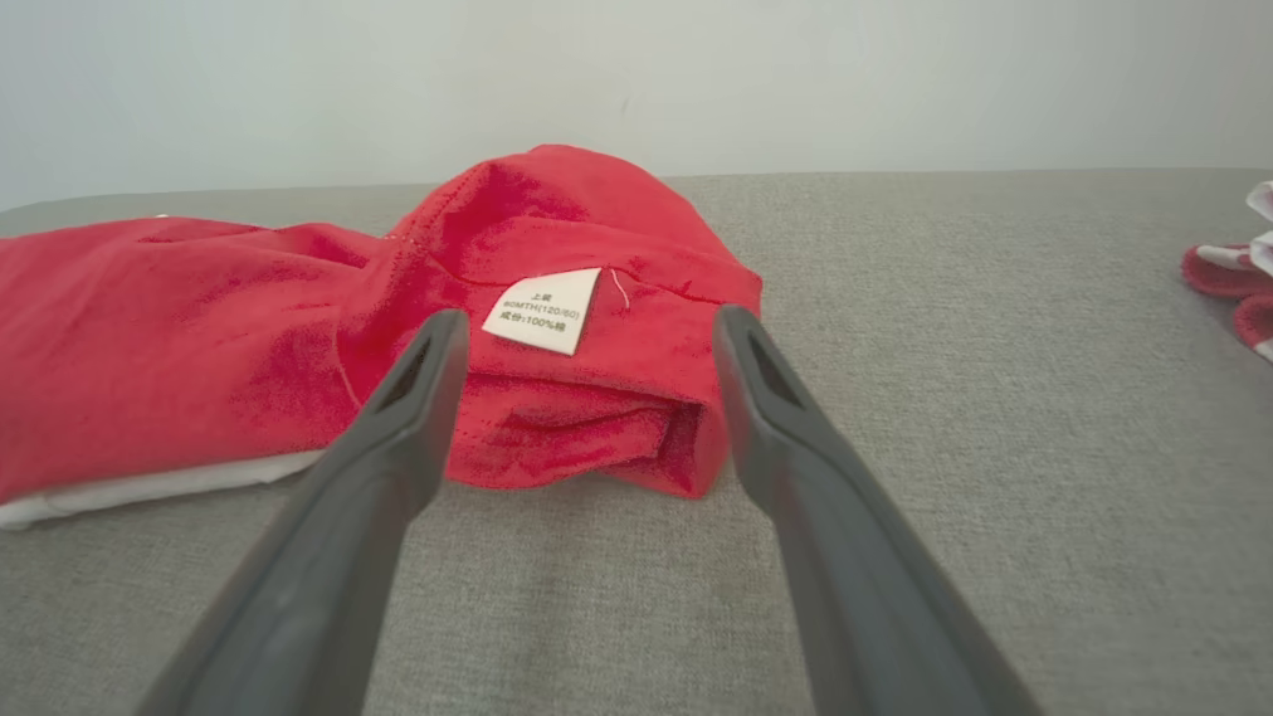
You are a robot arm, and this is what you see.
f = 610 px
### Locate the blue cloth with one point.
Not in the image

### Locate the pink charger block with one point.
Not found

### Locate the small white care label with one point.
(544, 310)

